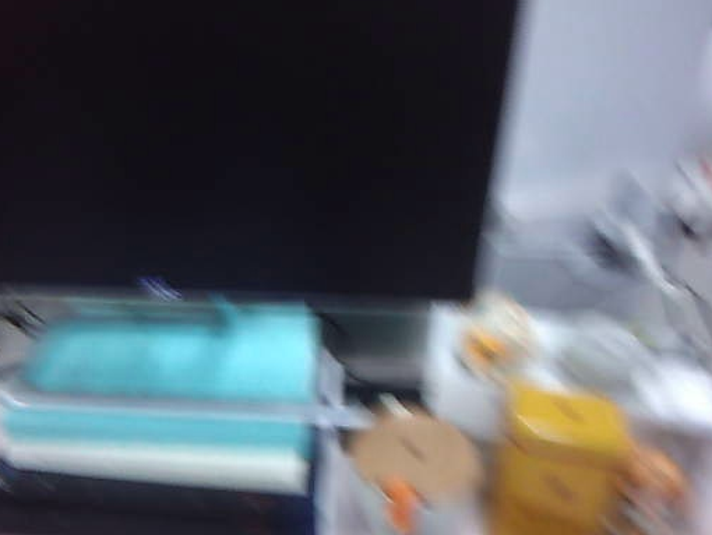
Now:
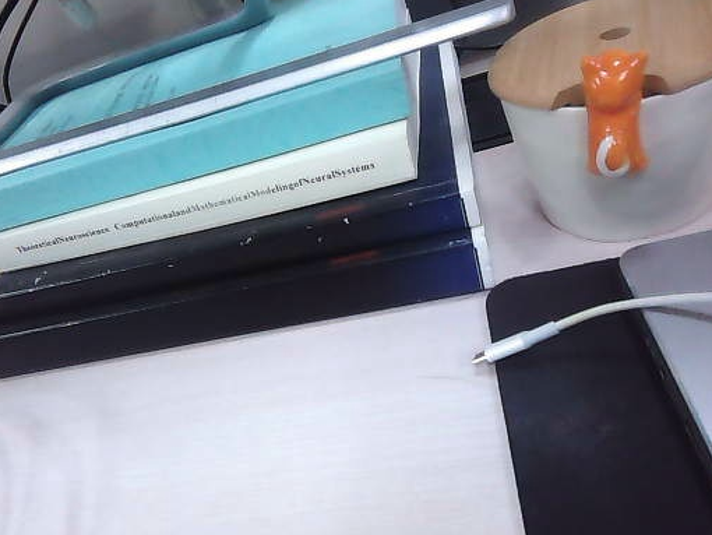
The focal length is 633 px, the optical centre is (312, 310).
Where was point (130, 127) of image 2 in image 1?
[138, 409]
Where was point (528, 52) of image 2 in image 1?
[372, 442]
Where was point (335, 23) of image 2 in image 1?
[276, 369]
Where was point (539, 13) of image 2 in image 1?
[397, 352]
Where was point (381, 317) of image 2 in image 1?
out of view
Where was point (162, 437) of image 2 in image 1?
out of view
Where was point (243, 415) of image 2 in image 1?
out of view
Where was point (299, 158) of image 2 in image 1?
[238, 461]
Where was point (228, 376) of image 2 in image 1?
out of view
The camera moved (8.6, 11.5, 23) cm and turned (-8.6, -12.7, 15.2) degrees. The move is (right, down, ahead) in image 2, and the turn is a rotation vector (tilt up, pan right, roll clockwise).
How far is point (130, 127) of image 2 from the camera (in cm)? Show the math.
In image 1: (138, 409)
Lens distortion: small
Without the rotation = (138, 409) rotated by (8.6, 12.7, -15.2) degrees = (301, 334)
Parallax in y = 334 - 127 = 207 px
Pixels from centre = 334 - 310 = 24 px
Depth = (focal length * move down - pixels from centre * move ahead) / parallax = (633 * 11.5 - 24 * 23) / 207 = (7279.5 - 552) / 207 = 6727.5 / 207 = 32.5 cm
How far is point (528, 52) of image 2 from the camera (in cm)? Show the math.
In image 1: (372, 442)
Lens distortion: small
Without the rotation = (372, 442) rotated by (8.6, 12.7, -15.2) degrees = (537, 310)
Parallax in y = 310 - 52 = 258 px
Pixels from centre = 310 - 310 = 0 px
Depth = (focal length * move down - pixels from centre * move ahead) / parallax = (633 * 11.5 - 0 * 23) / 258 = (7279.5 - 0) / 258 = 7279.5 / 258 = 28.2 cm
